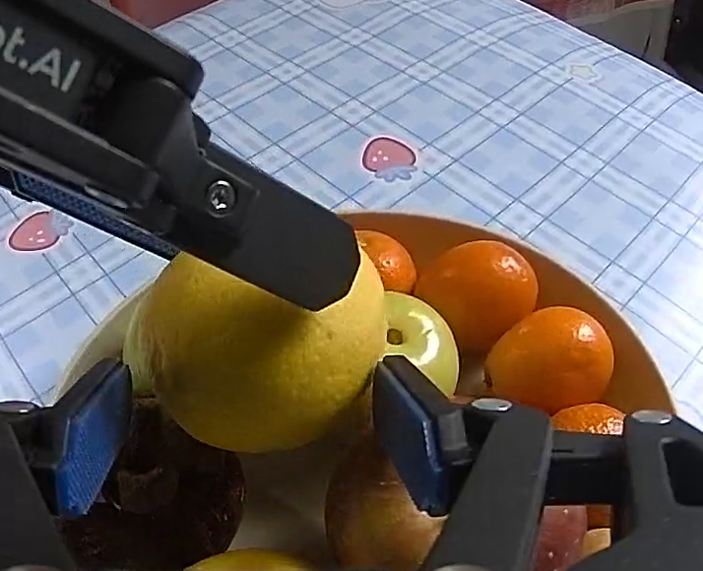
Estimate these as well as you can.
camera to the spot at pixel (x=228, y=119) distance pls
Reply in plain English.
Looking through the camera, the spot at pixel (x=228, y=119) is about 340mm away.

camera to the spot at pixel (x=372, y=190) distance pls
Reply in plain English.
Looking through the camera, the spot at pixel (x=372, y=190) is about 306mm away.

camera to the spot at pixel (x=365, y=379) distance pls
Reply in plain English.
Looking through the camera, the spot at pixel (x=365, y=379) is about 146mm away.

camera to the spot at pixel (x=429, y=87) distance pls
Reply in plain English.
Looking through the camera, the spot at pixel (x=429, y=87) is about 353mm away.

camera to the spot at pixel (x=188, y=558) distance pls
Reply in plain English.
Looking through the camera, the spot at pixel (x=188, y=558) is about 160mm away.

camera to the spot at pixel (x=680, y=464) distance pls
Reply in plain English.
Looking through the camera, the spot at pixel (x=680, y=464) is about 87mm away.

